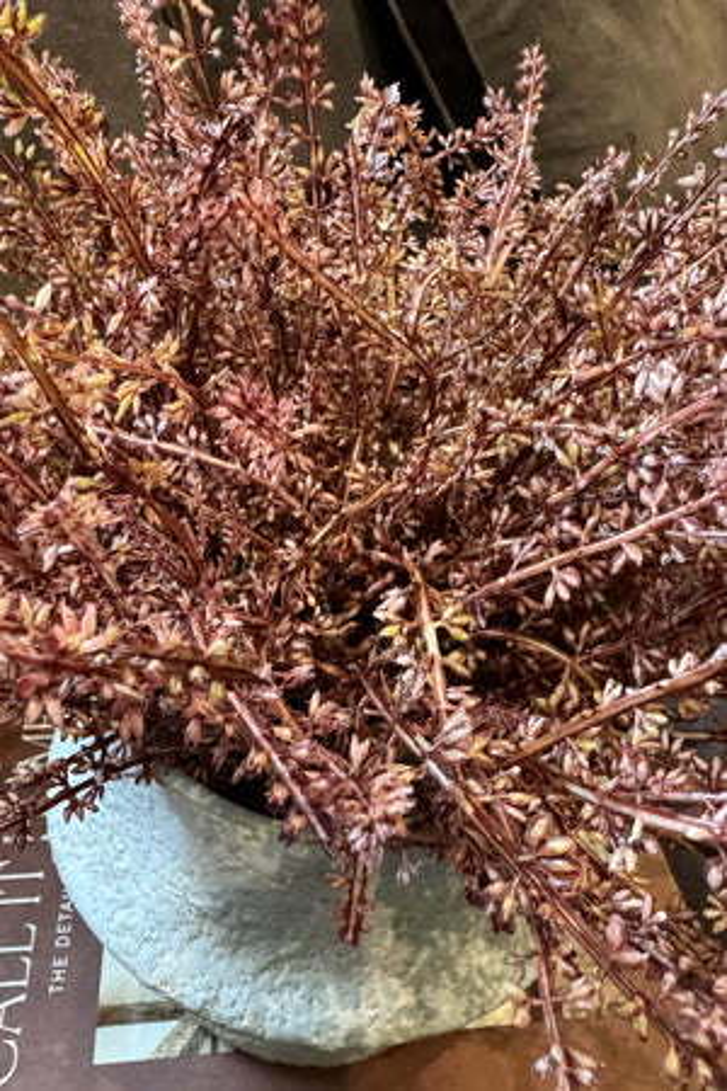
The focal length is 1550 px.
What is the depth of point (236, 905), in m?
0.618
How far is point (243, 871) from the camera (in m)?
0.596
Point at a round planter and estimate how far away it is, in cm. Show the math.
Position in the image: (277, 929)
Endpoints: (54, 847), (500, 1007)
Span in the image = √((500 − 54)² + (1007 − 847)²) = 474 px
Real span ≈ 19.5 cm
Distance = focal length × real span ÷ span in the image = 1550 × 19.5 ÷ 474 = 63.8 cm
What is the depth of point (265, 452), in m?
0.494
